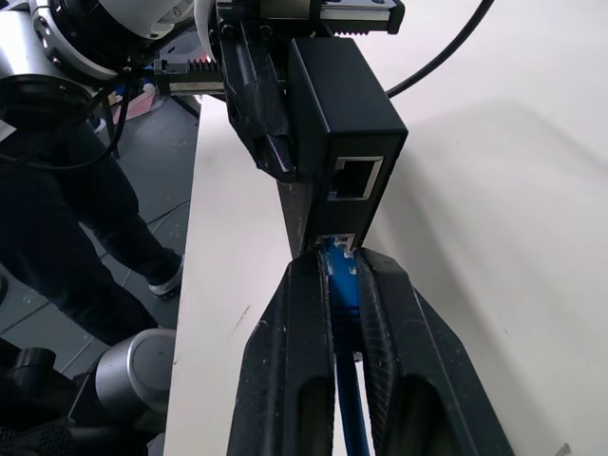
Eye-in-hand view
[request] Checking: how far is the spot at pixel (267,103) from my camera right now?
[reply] Approximately 4.1 inches.
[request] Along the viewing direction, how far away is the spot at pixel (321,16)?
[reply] Approximately 5.3 inches.
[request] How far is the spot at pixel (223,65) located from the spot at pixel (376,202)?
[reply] Approximately 2.7 inches.
